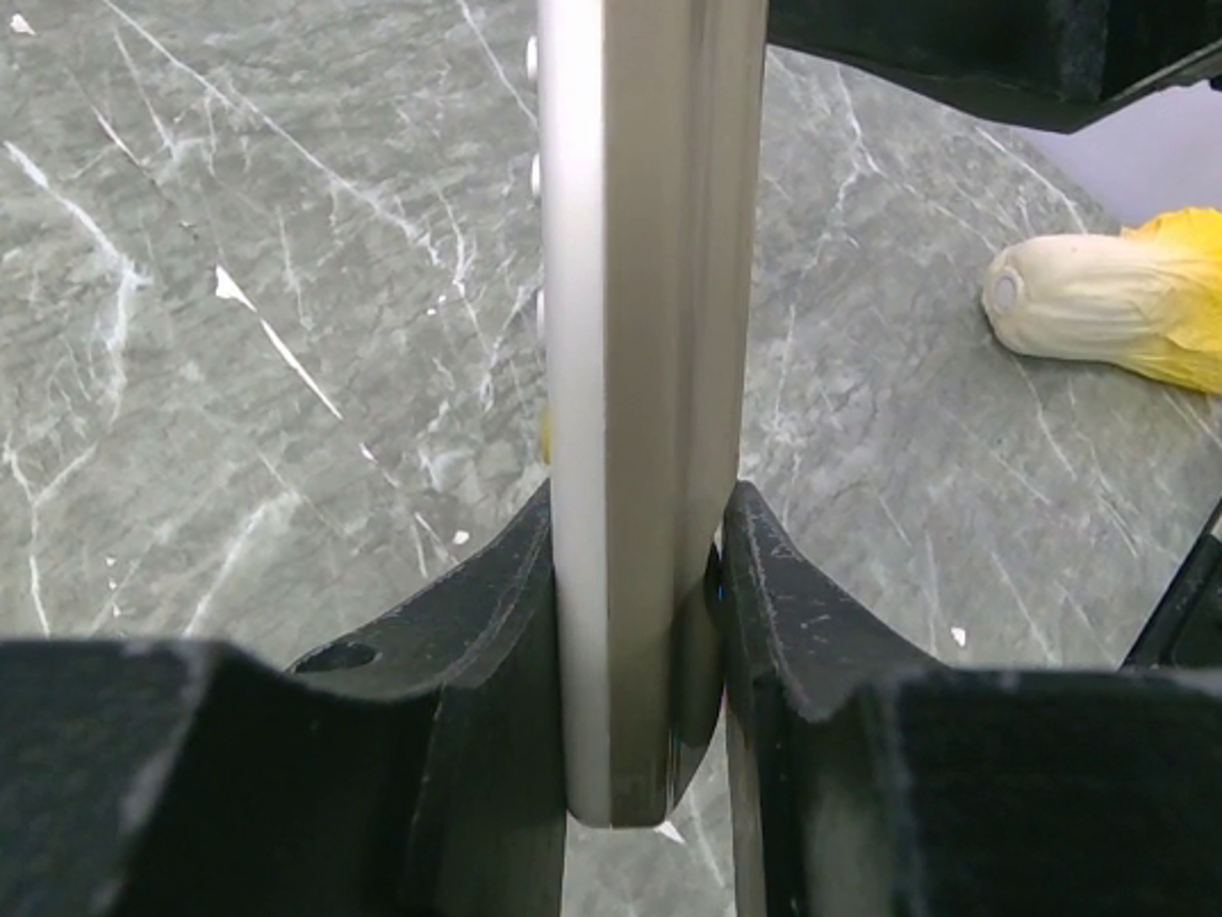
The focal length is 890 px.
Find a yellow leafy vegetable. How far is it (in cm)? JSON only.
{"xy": [1193, 296], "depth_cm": 54.5}
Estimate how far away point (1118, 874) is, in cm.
3.1
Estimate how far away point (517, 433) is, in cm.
41.8
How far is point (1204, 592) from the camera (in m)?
0.503
